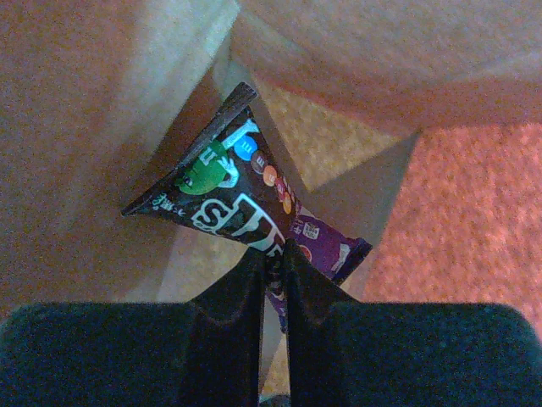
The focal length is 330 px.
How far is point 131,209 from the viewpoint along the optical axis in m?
0.113

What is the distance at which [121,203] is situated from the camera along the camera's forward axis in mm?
121

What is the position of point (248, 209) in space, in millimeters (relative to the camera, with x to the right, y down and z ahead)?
(-10, 0, 123)

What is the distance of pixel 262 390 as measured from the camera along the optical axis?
19.9cm

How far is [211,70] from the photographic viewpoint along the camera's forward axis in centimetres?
14.2

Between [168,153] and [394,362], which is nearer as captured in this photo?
[394,362]

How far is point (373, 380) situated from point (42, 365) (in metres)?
0.031

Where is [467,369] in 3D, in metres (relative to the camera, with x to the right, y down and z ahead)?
(0.018, 0.015, 0.030)

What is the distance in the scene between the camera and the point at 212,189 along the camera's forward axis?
11.8cm

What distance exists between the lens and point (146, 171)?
4.99 inches

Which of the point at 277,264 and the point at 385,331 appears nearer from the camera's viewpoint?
the point at 385,331

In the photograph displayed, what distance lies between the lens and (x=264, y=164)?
0.416 ft

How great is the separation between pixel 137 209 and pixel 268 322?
11.0 centimetres

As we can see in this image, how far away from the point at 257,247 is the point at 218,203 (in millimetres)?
23

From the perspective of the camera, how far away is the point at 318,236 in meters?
0.151

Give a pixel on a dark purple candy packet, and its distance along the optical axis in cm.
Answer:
[224,186], 11.9 cm

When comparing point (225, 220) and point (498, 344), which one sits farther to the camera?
point (225, 220)

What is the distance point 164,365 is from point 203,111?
130 millimetres
